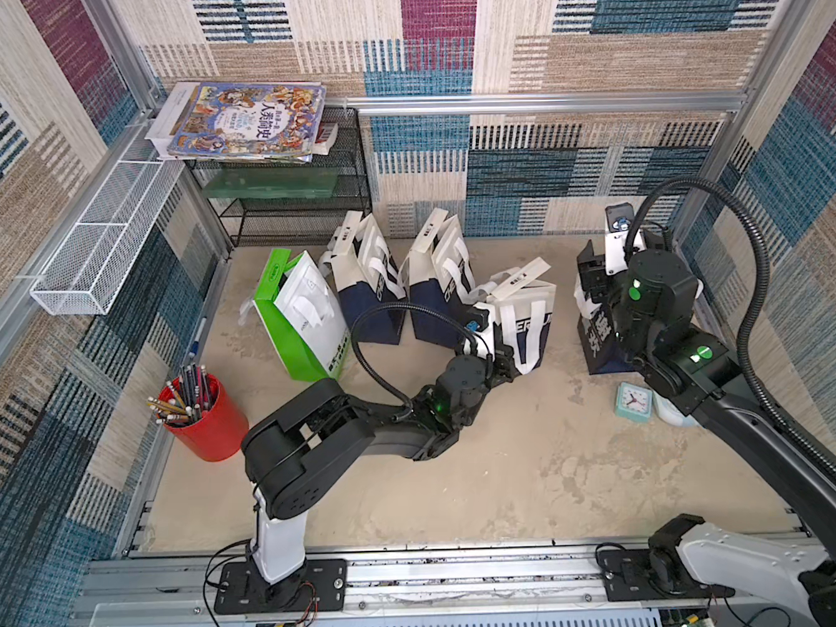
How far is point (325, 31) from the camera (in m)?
0.86
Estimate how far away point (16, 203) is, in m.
0.65
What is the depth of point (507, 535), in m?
0.80
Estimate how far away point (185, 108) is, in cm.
84.1
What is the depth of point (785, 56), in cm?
88.1
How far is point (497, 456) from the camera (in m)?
0.88
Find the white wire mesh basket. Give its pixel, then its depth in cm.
(88, 271), 72.0 cm
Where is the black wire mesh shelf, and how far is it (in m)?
(254, 222), 1.216 m
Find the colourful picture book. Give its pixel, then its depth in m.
(245, 120), 0.817 m
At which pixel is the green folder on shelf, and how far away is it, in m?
(234, 182), 1.002 m
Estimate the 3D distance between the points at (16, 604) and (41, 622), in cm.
6.3
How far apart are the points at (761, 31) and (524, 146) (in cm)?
47.4
